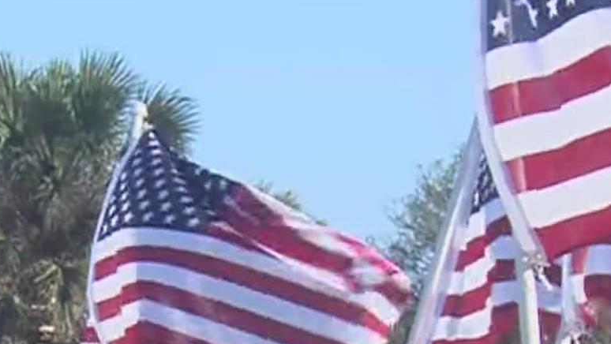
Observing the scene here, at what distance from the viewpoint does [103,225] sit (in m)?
13.2

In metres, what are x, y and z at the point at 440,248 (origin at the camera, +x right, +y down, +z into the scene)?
(0.60, 0.34, 9.93)

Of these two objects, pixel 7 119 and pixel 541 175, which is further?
pixel 7 119

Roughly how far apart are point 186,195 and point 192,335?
87 cm

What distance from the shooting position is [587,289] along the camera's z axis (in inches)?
346

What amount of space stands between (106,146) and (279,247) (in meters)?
20.9

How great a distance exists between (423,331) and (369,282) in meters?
1.50

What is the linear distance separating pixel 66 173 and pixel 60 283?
1.61m

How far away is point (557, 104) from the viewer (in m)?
7.89

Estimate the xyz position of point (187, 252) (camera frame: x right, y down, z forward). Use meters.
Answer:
(-0.65, 0.44, 12.33)

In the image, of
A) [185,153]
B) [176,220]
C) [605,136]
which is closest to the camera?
[605,136]

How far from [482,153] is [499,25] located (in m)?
1.08

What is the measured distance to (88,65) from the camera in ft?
107

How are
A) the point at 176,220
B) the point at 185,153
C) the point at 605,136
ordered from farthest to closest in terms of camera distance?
the point at 185,153 → the point at 176,220 → the point at 605,136

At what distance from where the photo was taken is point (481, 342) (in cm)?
1072

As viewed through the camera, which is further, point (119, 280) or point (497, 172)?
point (119, 280)

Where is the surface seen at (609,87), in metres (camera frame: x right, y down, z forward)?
(1.05, -0.29, 7.83)

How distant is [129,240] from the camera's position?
41.7 feet

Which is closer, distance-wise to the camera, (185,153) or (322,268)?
(322,268)

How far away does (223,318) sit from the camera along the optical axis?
1198 cm

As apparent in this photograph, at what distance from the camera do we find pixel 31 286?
31.8 meters

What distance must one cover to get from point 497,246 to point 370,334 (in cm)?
104

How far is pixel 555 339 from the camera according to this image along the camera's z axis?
1012cm
